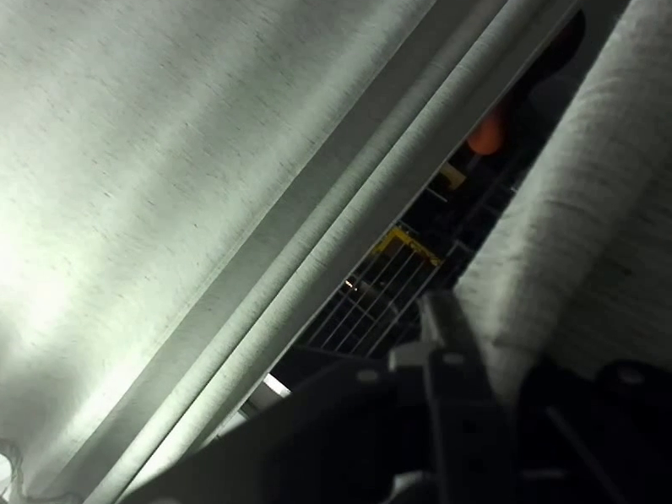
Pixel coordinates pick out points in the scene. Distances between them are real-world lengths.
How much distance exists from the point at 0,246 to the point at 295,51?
2.304 feet

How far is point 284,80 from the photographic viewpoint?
4.001 ft

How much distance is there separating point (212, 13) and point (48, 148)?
421 mm

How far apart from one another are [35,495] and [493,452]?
1315mm

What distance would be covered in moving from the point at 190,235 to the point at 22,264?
340 millimetres

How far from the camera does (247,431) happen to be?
0.103 m

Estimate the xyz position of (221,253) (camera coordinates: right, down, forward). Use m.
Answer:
(-0.224, 0.003, 1.213)

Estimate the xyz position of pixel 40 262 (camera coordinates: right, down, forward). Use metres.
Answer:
(-0.585, 0.022, 1.230)

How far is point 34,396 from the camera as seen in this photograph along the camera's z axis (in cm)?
120.7

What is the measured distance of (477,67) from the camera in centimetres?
115.7

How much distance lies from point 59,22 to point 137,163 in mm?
314

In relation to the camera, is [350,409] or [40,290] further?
[40,290]

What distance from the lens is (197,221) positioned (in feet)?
4.018

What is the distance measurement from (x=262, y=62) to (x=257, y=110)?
0.092m

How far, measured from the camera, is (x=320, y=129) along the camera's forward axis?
1214 mm

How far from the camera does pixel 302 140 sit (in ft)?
3.996

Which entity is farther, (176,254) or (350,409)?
(176,254)

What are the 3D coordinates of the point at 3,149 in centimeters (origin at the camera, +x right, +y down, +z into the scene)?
(-66.0, -20.3, 123.4)

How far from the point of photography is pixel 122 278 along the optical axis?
4.006ft

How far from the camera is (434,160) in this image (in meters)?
1.189

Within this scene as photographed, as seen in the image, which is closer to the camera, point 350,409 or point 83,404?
point 350,409
